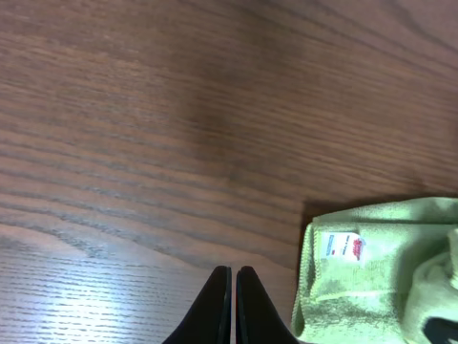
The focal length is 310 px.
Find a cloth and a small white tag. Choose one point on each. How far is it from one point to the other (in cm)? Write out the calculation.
Cloth: at (408, 271), depth: about 25.2 cm
Small white tag: at (341, 244), depth: about 23.6 cm
Offset in the image plane: about 6.7 cm
Depth offset = 25.2 - 23.6 = 1.6 cm
Total distance = sqrt(offset in the image plane^2 + depth offset^2) = sqrt(6.7^2 + 1.6^2) = 6.9 cm
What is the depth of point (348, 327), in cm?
24.2
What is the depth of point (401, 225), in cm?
25.4
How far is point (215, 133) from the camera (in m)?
0.235
